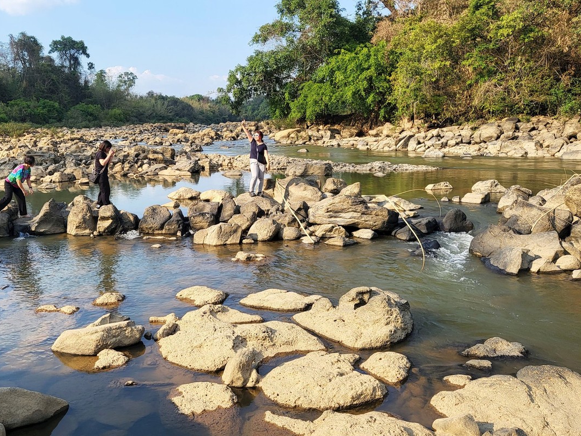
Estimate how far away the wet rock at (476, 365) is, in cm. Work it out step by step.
Edges: (464, 363), (492, 365)
Actual size ≈ 28.6 cm
Size in the image = sqrt((492 - 464)^2 + (365 - 363)^2) = 28 px
Focal length ≈ 500 px
Distance from the camera = focal length * actual size / size in the image = 500 * 28.6 / 28 = 510.7 cm
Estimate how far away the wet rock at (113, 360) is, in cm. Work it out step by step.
Edges: (94, 363), (129, 358)
Actual size ≈ 37.1 cm
Size in the image = sqrt((129 - 94)^2 + (363 - 358)^2) = 35 px
Distance from the camera = focal length * actual size / size in the image = 500 * 37.1 / 35 = 530.0 cm
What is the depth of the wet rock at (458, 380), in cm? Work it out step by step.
Edges: (442, 378), (470, 381)
Actual size ≈ 27.1 cm
Size in the image = sqrt((470 - 442)^2 + (381 - 378)^2) = 28 px
Distance from the camera = focal length * actual size / size in the image = 500 * 27.1 / 28 = 483.9 cm
